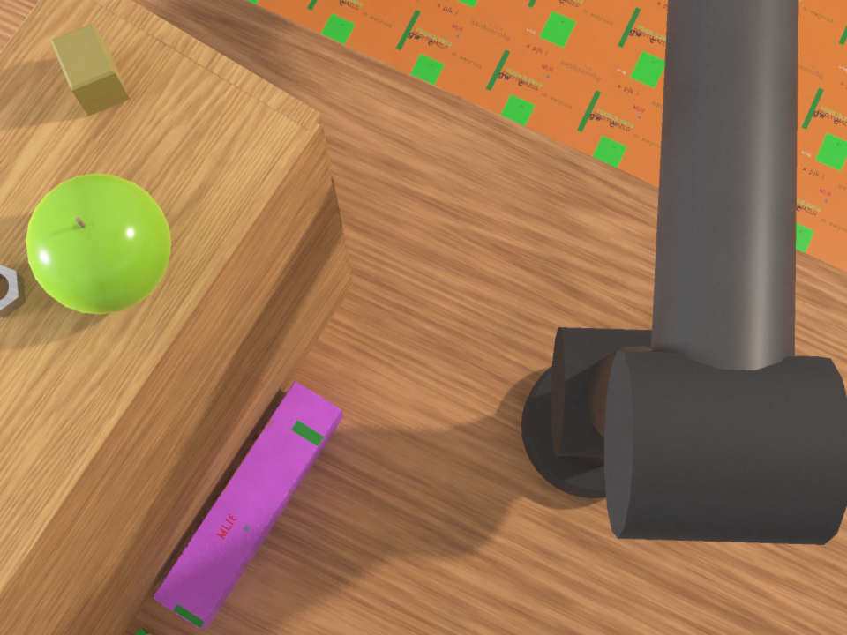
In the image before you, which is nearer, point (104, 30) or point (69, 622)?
point (104, 30)

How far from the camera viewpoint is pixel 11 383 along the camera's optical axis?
2.290 feet

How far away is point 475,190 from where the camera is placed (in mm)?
1128

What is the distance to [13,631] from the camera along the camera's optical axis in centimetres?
73.8

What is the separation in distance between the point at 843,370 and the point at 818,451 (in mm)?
554

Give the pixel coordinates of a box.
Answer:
[249,506]

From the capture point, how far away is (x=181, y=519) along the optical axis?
0.998 m

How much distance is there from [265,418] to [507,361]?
0.213 meters

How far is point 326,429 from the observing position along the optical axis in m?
1.042

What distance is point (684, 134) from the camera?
0.647 metres

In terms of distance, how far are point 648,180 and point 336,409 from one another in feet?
3.656

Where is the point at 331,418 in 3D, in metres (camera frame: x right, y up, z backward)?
(-0.075, -0.083, -1.044)

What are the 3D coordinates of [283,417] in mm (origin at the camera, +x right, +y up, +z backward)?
(-114, -82, -1044)

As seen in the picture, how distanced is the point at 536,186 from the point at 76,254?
22.21 inches

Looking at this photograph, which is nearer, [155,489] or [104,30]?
[104,30]

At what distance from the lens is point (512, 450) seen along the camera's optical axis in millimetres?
1079

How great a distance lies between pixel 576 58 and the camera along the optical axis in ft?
6.808

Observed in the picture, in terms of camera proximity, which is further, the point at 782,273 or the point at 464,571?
the point at 464,571
